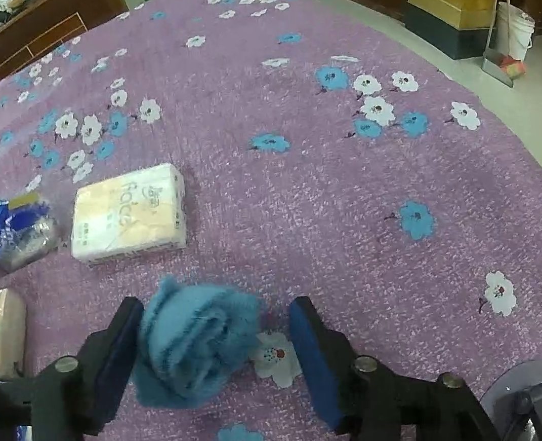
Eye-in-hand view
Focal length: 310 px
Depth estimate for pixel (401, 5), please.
approximately 1659 mm
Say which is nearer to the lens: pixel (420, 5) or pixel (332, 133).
pixel (332, 133)
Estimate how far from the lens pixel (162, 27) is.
approximately 329 mm
